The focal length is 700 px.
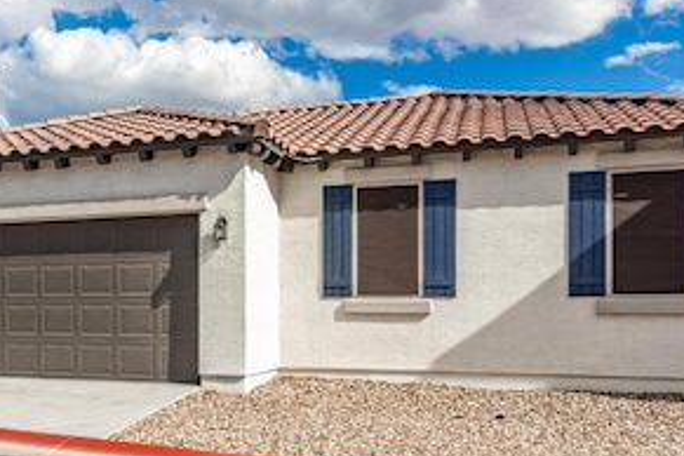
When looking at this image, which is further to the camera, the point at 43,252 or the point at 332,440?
the point at 43,252

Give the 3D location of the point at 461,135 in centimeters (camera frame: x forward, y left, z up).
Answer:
(1056, -166, 129)

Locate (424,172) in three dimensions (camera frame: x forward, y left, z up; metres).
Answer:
(10.64, -1.15, 0.77)

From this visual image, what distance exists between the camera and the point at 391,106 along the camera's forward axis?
14210 millimetres

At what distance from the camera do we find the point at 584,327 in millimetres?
10068

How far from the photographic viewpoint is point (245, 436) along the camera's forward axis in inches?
289

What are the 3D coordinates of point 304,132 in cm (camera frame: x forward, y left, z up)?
(1238, 71, 161)

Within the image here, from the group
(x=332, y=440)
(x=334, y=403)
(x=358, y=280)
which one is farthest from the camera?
(x=358, y=280)

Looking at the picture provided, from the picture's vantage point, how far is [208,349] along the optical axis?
962cm

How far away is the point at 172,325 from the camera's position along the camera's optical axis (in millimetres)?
9956

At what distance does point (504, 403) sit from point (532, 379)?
108 centimetres

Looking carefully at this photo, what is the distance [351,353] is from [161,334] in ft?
9.44

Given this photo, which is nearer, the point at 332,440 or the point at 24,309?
the point at 332,440

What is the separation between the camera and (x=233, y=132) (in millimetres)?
9492

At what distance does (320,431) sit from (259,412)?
1142 millimetres

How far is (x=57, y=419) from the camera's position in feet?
25.2

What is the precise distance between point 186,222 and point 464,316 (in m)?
4.24

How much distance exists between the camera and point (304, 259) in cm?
1093

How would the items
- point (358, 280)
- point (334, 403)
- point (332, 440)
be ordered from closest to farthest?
1. point (332, 440)
2. point (334, 403)
3. point (358, 280)

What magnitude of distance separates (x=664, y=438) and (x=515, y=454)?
6.11 feet

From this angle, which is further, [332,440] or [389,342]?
[389,342]

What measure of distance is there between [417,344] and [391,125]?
3861 mm

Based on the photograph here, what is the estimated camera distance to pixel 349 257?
10.7m
